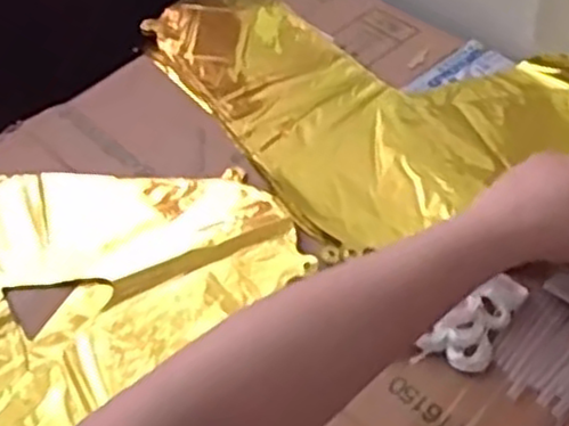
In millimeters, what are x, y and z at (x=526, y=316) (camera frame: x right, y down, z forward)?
(150, 64, 514)

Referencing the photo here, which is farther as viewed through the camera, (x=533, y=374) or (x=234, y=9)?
(x=234, y=9)

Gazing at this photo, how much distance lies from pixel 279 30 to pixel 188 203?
21.8 centimetres

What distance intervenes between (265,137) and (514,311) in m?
0.240

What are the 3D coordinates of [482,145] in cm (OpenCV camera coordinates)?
(15.0, -5.1, 62.2)

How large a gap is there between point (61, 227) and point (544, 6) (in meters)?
0.402

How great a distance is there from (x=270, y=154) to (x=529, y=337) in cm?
23.9

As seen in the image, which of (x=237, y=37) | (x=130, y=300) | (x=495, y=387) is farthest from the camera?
(x=237, y=37)

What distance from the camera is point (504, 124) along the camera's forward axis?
0.633 meters

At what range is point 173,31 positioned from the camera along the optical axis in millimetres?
753

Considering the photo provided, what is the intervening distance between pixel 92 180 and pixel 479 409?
330 millimetres

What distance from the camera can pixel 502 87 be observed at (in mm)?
659

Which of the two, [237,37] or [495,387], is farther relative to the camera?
[237,37]

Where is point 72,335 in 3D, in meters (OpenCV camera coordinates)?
(-0.139, 0.080, 0.546)

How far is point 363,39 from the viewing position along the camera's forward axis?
72.1 centimetres

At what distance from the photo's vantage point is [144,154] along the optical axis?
25.52 inches

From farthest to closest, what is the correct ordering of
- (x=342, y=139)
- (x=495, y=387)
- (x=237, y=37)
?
(x=237, y=37), (x=342, y=139), (x=495, y=387)

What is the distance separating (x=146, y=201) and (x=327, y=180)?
0.440ft

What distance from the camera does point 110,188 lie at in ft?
2.051

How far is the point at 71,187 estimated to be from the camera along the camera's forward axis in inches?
24.88

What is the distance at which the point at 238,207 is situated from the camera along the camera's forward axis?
0.590 meters

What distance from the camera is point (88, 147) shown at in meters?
0.661

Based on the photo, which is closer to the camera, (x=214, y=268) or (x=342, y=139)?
(x=214, y=268)
